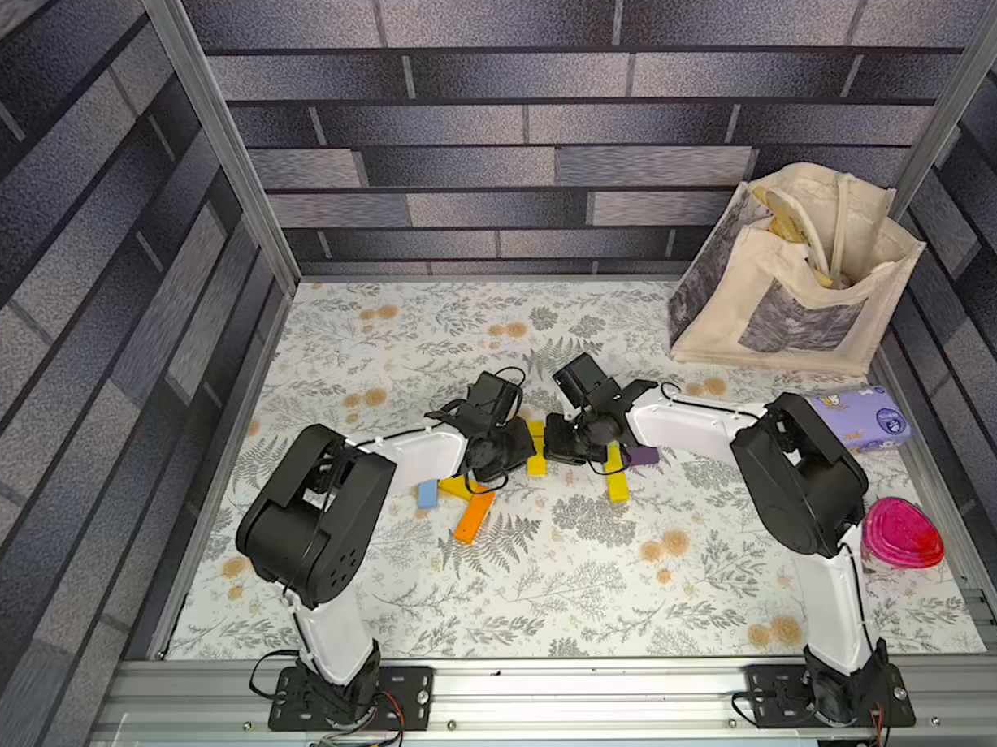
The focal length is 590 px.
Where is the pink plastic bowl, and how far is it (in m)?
(895, 529), 0.798 m
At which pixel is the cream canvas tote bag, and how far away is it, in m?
(791, 274), 0.886 m
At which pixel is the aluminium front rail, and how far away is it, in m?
(656, 700), 0.769 m
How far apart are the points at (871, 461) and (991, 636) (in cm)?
27.4
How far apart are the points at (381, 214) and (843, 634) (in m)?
0.99
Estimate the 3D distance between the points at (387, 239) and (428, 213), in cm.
11.3
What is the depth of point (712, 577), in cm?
85.8
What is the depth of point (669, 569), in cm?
86.3
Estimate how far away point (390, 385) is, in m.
1.08
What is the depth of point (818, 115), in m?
1.00
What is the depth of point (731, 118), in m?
1.01
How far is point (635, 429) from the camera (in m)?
0.72
